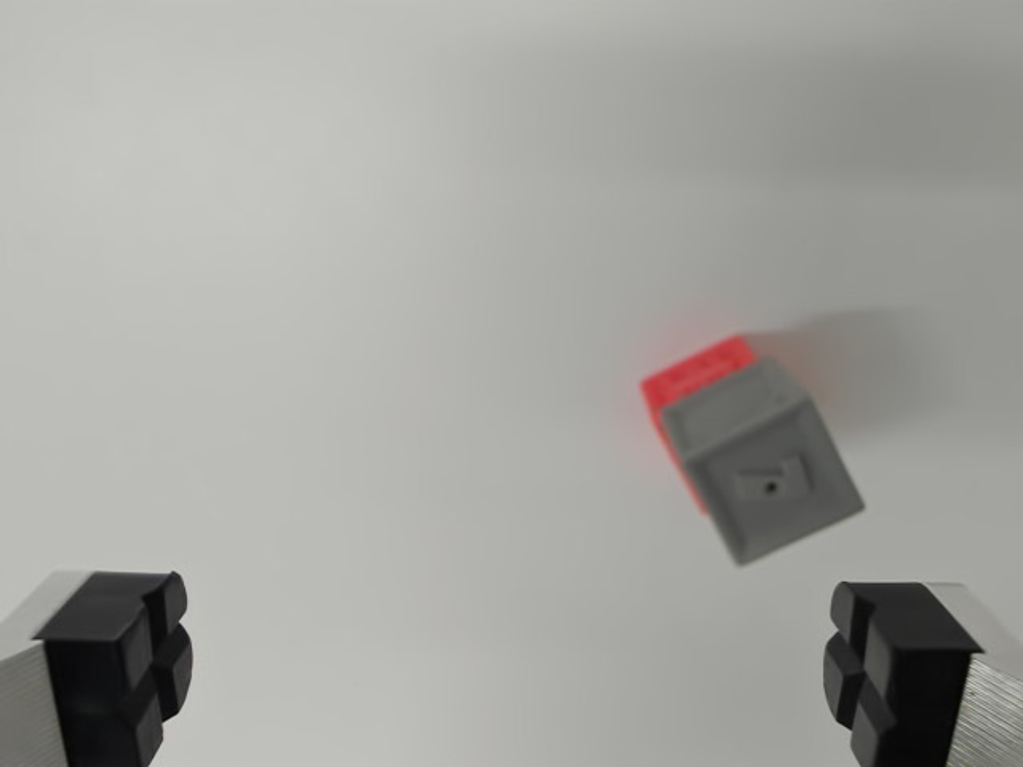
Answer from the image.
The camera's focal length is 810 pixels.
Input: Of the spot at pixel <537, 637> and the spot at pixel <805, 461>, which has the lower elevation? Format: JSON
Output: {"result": "spot at pixel <537, 637>"}
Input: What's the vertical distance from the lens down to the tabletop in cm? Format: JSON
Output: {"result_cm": 39.0}
